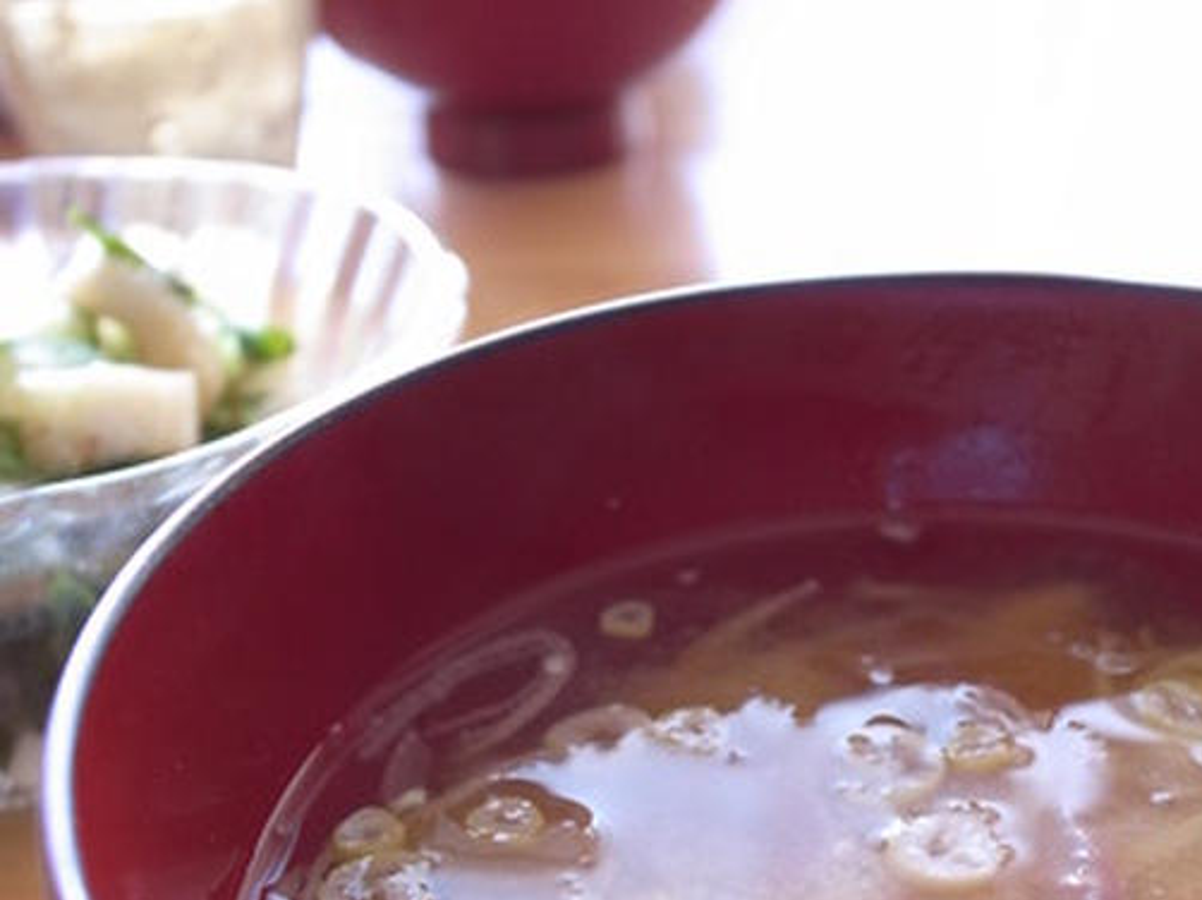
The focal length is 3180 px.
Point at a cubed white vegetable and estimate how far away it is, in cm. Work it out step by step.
Position in the image: (159, 321)
Edge pixels: (87, 264), (228, 379)
Size in the image = √((228 - 87)² + (379 - 264)²) = 182 px
True size ≈ 2.0 cm
Depth = focal length × true size / size in the image = 3180 × 2.0 / 182 = 34.9 cm
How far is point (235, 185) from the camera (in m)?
0.386
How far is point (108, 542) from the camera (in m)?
0.308
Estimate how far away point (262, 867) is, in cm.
26.3
